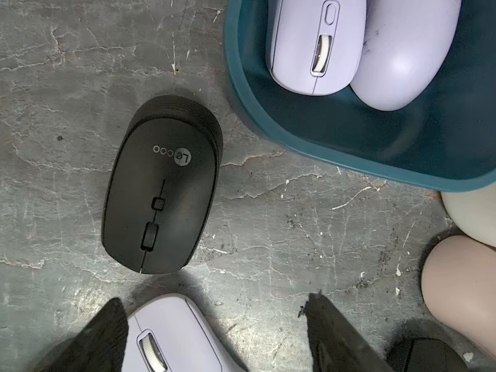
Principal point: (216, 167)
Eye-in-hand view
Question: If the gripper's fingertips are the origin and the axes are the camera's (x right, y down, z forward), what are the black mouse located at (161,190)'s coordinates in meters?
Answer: (-0.030, -0.035, 0.057)

